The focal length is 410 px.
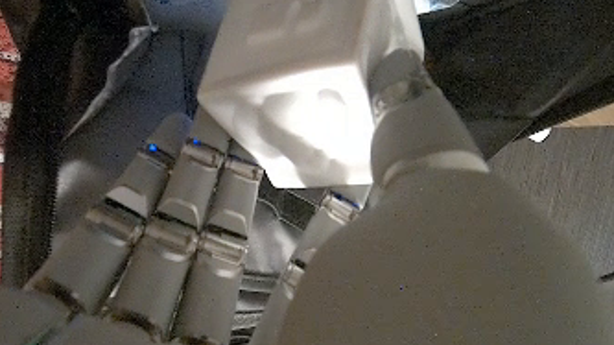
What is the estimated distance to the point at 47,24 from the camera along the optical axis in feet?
0.72

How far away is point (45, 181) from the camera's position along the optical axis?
17.9 cm

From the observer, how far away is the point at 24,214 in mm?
173

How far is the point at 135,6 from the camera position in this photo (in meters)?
0.21

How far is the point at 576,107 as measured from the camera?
239 millimetres

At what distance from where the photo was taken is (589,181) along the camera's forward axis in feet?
5.87

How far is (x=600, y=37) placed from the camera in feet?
0.78

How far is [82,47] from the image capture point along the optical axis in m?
0.23

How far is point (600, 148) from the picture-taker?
1.81 meters
